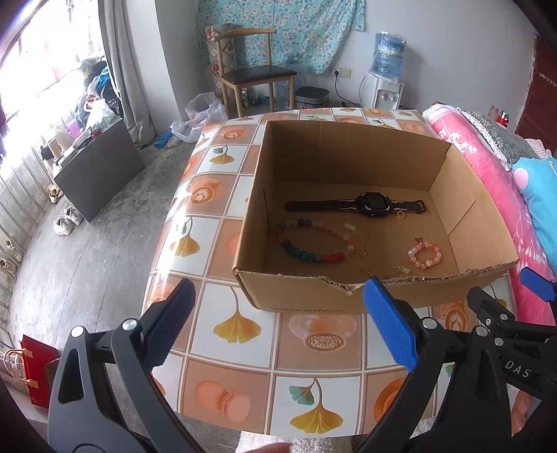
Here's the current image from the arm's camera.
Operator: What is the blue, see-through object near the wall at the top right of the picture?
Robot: A large water bottle
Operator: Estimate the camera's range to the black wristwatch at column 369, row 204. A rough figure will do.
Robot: 297 mm.
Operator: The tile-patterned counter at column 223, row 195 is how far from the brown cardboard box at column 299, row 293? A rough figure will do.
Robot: 234 mm.
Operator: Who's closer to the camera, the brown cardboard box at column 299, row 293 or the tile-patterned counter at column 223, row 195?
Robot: The brown cardboard box.
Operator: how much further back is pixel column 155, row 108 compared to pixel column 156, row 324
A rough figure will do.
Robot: 1184 mm.
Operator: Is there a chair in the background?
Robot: Yes, there is a chair at the back of the room.
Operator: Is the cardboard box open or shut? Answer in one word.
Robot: Open
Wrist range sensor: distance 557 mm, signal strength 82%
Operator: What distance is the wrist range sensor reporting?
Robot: The wrist range sensor is reporting 557 mm.
